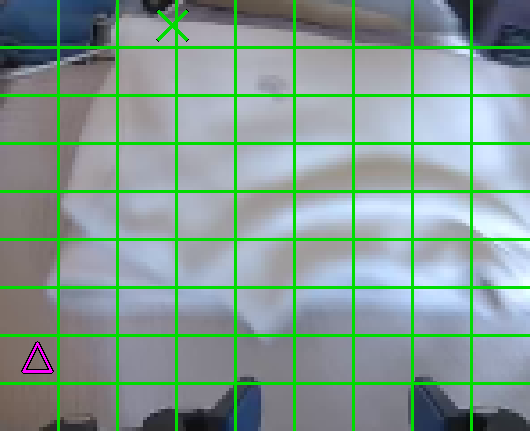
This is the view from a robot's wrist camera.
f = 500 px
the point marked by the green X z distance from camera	12.3 inches
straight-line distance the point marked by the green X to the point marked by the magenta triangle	8.7 inches
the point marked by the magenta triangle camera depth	8.6 inches
